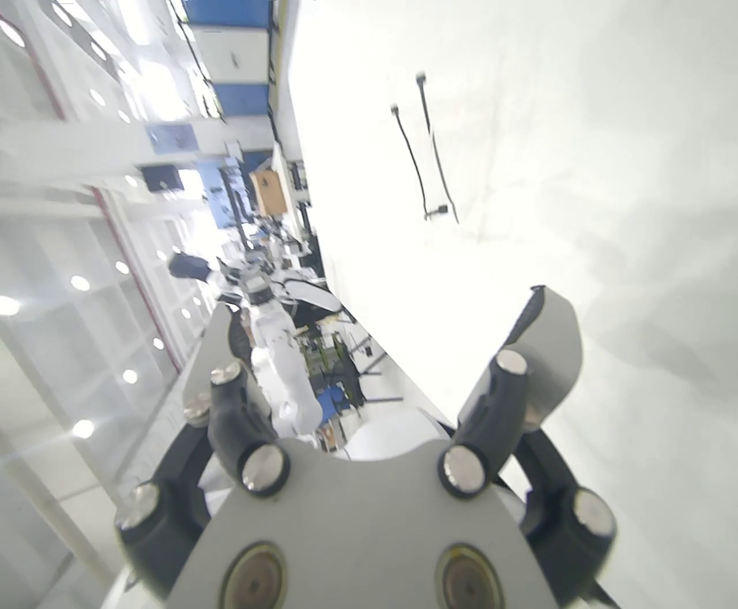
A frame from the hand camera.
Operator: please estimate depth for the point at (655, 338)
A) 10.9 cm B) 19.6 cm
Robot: A
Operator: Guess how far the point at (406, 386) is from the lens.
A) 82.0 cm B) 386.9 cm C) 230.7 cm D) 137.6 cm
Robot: C
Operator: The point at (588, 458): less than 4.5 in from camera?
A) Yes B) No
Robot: B
